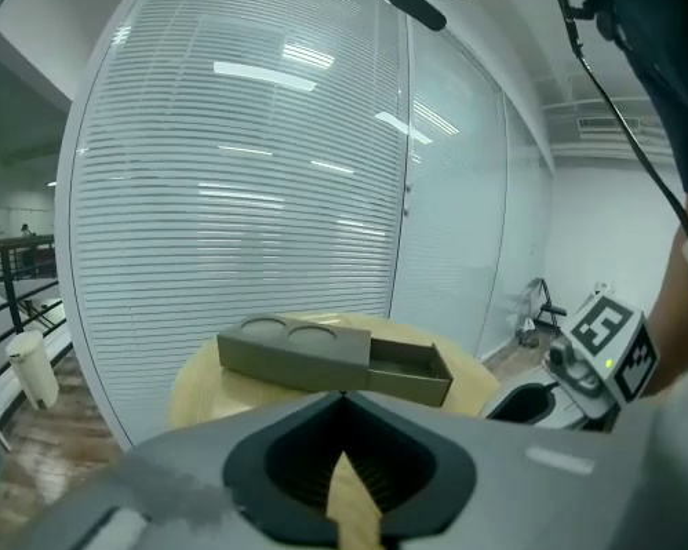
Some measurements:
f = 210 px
Operator: Tell me: the spot at (244, 261) or the spot at (190, 405), which is nearer the camera?
Robot: The spot at (190, 405).
Operator: distance from camera to the spot at (159, 257)?
Robot: 44.6 centimetres.
Operator: what depth is the spot at (217, 166) at
Robot: 47.9 centimetres.
Operator: Can you tell me whether the spot at (264, 237) or the spot at (474, 269) is closer to the camera?
Robot: The spot at (264, 237).
Operator: What's the depth to the spot at (239, 163)?
Robot: 50.7 centimetres.
Operator: Please give distance of the spot at (239, 163) from the spot at (159, 257).
Robot: 34.2 centimetres.
